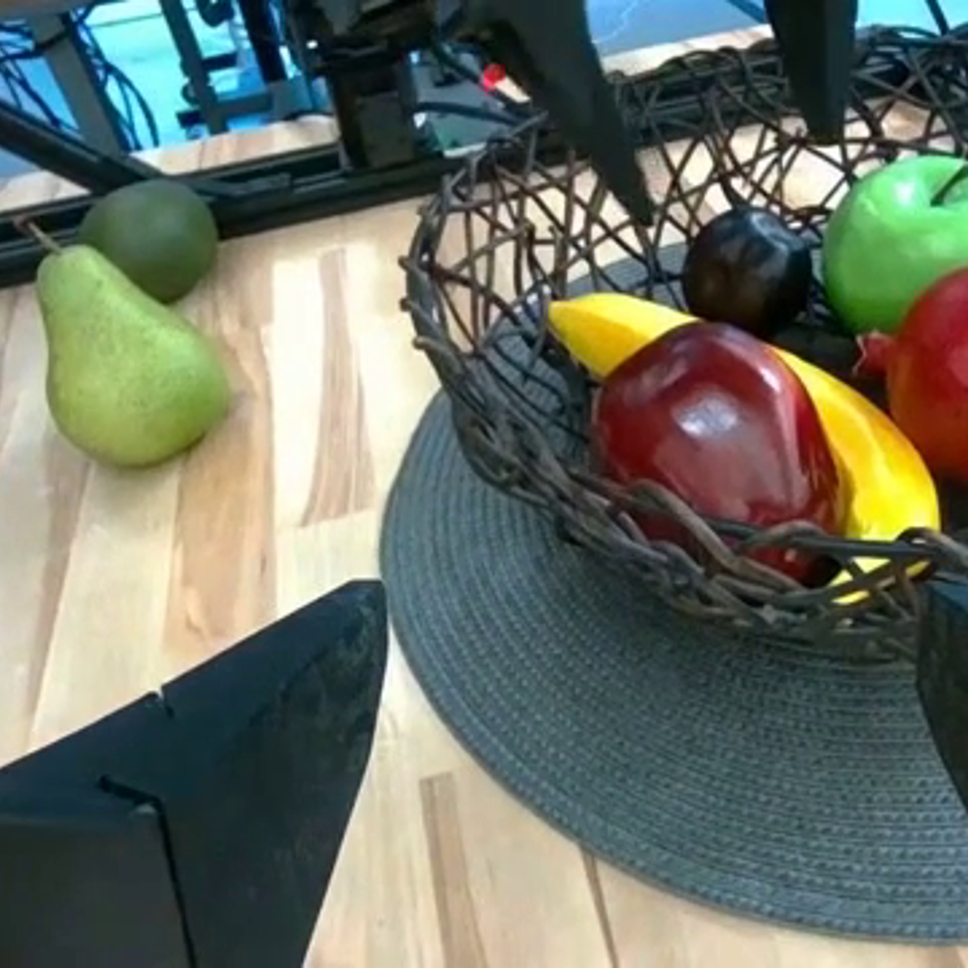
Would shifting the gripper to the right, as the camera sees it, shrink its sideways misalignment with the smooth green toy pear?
No.

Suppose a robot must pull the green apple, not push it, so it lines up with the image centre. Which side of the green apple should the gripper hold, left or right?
Left.

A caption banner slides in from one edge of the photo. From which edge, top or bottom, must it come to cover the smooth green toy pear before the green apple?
Bottom.

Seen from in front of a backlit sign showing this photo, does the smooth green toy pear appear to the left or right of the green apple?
Left.

